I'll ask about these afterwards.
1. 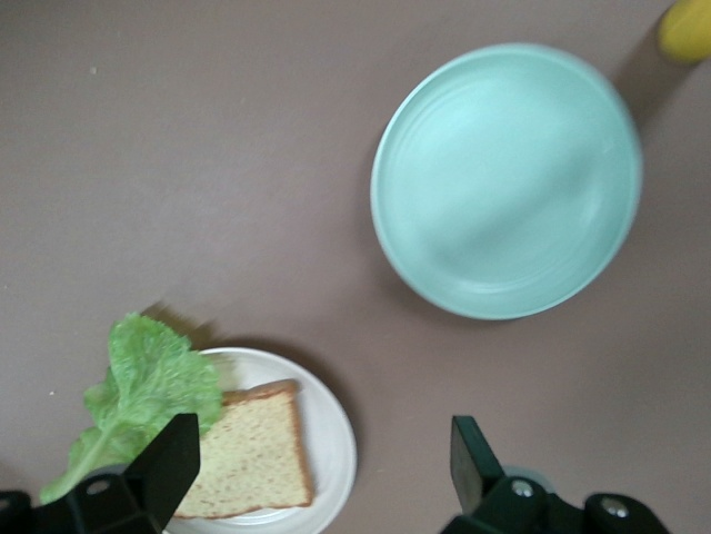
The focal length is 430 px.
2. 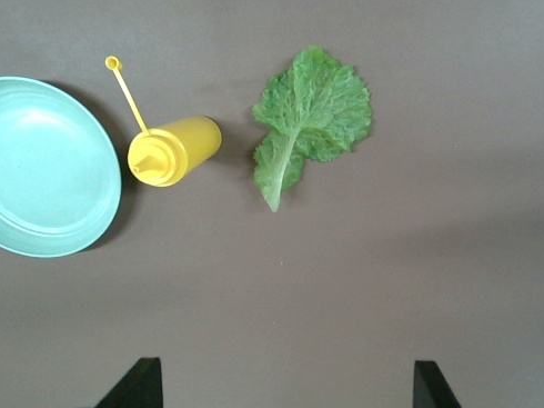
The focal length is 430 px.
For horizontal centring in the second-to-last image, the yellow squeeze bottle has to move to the left.
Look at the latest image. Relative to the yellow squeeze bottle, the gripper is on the right.
